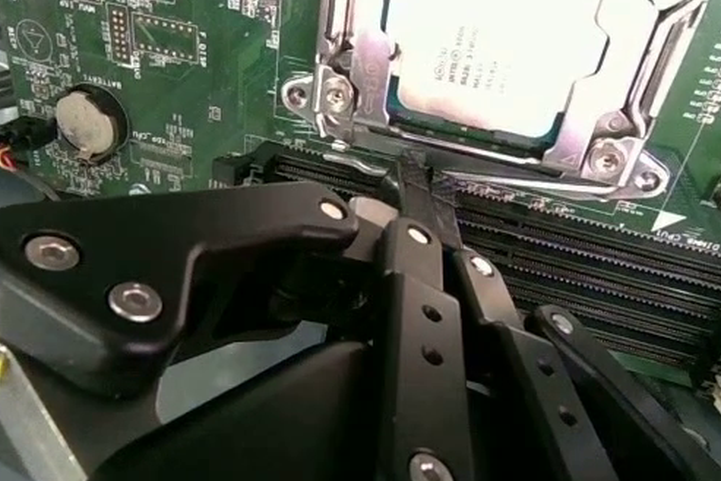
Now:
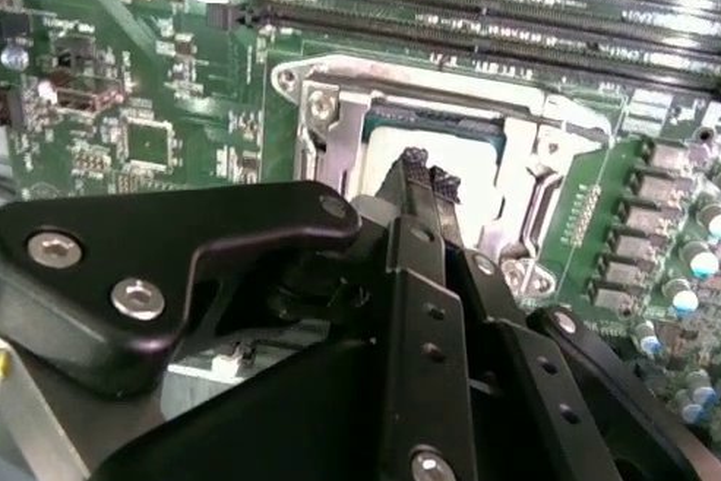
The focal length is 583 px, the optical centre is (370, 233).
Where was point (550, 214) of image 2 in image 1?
[673, 70]
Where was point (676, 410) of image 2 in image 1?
out of view
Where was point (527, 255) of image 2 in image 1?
[632, 133]
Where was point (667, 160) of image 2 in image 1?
out of view
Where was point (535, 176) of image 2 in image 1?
[658, 8]
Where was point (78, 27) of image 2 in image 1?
out of view
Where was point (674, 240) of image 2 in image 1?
out of view
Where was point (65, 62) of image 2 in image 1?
out of view
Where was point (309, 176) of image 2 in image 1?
[340, 3]
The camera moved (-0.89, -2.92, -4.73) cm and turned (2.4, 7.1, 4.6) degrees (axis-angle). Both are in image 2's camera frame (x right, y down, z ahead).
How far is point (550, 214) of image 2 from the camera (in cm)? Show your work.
In image 1: (673, 70)
Lens distortion: small
Without the rotation = (673, 70) rotated by (-2.4, -7.1, -4.6) degrees = (572, 84)
Parallax in y = 84 - 214 = -130 px
Pixels from centre = 84 - 233 = -149 px
Depth = (focal length * move down - pixels from centre * move ahead) / parallax = (583 * (-2.92) - (-149) * (-4.73)) / (-130) = (-1702.36 - 704.77) / (-130) = -2407.13 / (-130) = 18.5 cm
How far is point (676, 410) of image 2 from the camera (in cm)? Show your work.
In image 1: out of view, so can't triangulate
Depth: about 21.5 cm
